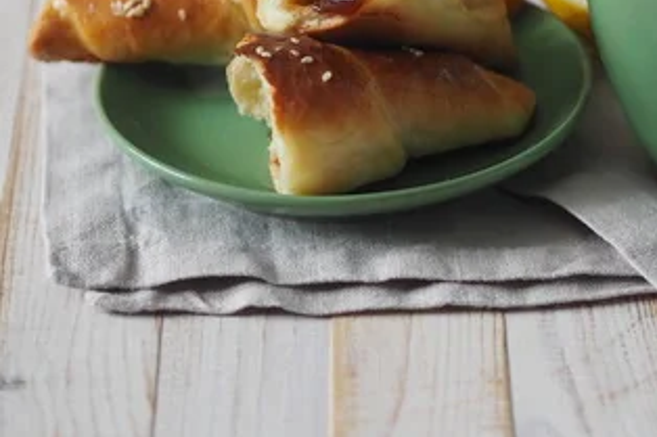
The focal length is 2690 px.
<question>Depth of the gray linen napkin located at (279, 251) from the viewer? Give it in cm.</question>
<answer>72.1</answer>
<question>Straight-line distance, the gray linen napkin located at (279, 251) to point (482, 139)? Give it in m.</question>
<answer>0.064</answer>
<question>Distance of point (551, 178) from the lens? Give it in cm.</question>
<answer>74.9</answer>
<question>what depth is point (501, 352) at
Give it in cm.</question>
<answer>69.6</answer>
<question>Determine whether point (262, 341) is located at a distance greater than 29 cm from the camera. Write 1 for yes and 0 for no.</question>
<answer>1</answer>
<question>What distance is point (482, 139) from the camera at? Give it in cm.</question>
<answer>73.6</answer>
